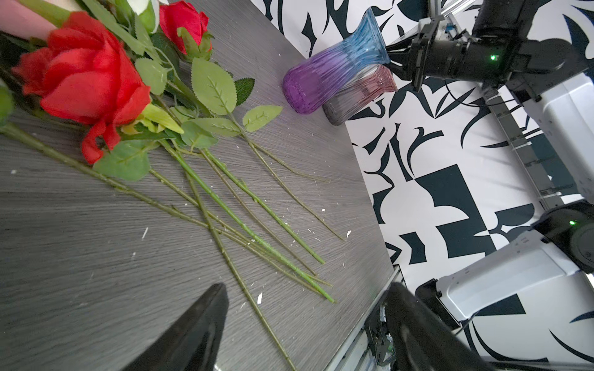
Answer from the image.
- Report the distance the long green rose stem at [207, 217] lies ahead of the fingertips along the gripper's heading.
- 0.119 metres in the pointing direction.
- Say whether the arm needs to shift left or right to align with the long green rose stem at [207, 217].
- It's left for the long green rose stem at [207, 217].
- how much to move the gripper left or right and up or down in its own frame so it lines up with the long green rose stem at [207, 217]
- The sideways and vertical offset from the gripper's axis to the long green rose stem at [207, 217] is 0.101 metres left and 0.046 metres down.
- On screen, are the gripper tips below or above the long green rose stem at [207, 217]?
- The gripper tips appear below the long green rose stem at [207, 217] in the picture.
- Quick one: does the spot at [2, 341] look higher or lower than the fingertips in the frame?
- The spot at [2, 341] is lower in the frame.
